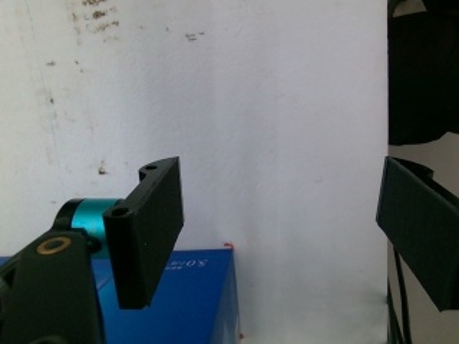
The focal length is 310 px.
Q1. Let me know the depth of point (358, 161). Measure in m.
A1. 0.27

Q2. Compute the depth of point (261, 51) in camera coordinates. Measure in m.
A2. 0.26

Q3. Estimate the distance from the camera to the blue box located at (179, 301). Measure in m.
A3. 0.22

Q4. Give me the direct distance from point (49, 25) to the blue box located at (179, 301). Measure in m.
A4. 0.25

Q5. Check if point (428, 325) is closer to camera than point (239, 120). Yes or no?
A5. No.

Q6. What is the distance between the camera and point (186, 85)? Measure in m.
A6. 0.27

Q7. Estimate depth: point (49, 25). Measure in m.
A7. 0.28

